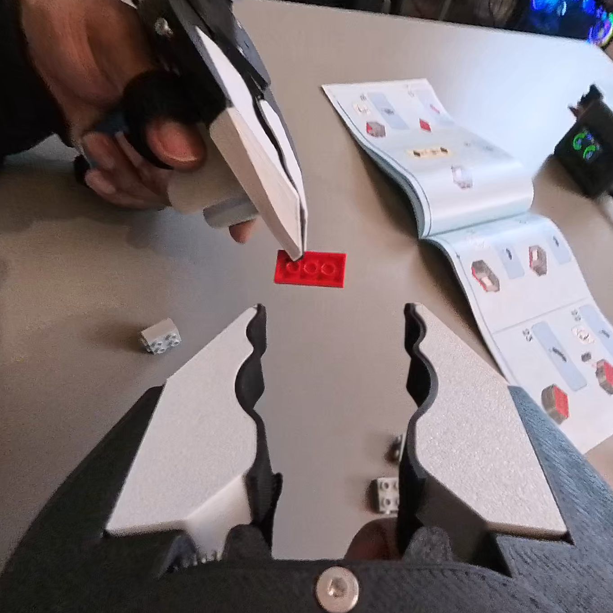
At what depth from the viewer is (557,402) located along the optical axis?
23.4 cm

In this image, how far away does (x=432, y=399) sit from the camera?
0.085 metres

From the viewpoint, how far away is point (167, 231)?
256 mm

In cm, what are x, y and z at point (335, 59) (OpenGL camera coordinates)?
(3.4, 25.1, -40.3)

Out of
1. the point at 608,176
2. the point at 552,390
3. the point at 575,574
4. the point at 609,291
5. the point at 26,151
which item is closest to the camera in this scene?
the point at 575,574

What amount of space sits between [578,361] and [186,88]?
0.302 metres

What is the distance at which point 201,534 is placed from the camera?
62 mm

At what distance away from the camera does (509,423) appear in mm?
77

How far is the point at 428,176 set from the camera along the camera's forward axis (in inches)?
11.55

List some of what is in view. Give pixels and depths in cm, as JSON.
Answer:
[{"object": "grey table", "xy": [93, 274], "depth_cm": 23.1}, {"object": "open instruction booklet", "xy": [490, 237], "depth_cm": 28.4}, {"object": "red plate", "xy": [317, 270], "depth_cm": 16.8}, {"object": "screen", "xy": [598, 148], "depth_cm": 34.9}]

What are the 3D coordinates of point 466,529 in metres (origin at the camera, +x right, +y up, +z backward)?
(0.029, -0.040, -0.059)

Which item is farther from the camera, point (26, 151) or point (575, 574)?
point (26, 151)

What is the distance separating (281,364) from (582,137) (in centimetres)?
38.6

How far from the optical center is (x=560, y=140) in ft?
1.258

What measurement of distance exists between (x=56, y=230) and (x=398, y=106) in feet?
1.050

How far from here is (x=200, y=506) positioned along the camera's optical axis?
2.47 inches

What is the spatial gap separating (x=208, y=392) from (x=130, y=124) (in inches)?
5.55

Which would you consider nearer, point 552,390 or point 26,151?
point 552,390
